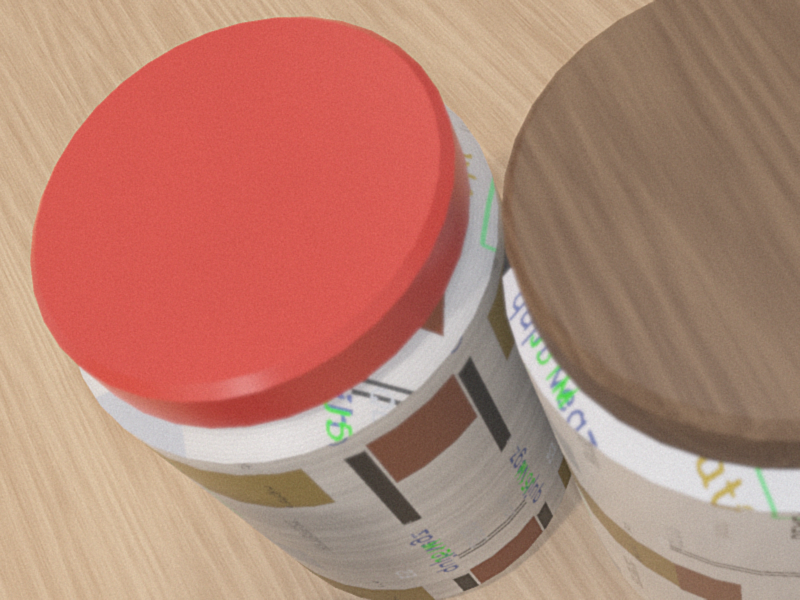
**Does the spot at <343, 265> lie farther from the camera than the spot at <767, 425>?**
yes

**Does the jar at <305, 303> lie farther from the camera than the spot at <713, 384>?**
yes

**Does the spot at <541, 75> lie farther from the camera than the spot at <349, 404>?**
yes

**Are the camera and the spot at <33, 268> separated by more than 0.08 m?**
yes

